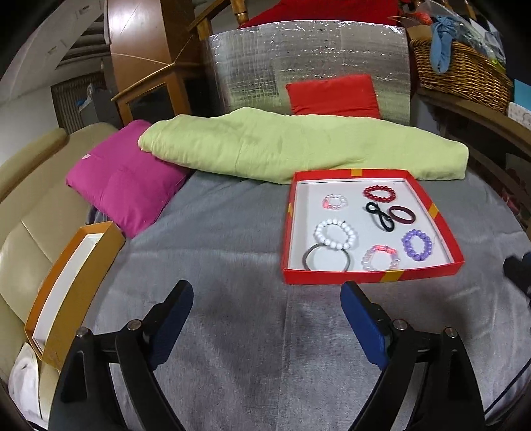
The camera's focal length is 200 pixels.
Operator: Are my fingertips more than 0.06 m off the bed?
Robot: Yes.
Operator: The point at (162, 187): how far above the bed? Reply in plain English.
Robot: It's 0.044 m up.
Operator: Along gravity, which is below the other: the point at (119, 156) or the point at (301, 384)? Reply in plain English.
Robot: It's the point at (301, 384).
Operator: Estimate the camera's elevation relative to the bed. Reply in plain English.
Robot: It's 0.225 m up.
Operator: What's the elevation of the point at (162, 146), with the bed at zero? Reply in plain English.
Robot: Its height is 0.142 m.
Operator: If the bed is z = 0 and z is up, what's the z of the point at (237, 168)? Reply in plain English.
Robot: It's 0.049 m up.
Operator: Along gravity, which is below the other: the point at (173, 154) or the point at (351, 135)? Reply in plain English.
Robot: The point at (351, 135) is lower.
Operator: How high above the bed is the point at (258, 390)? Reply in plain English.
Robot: Its height is 0.000 m.
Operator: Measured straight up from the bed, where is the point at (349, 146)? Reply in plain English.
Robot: Its height is 0.062 m.
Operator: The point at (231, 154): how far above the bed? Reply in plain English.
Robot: Its height is 0.083 m.
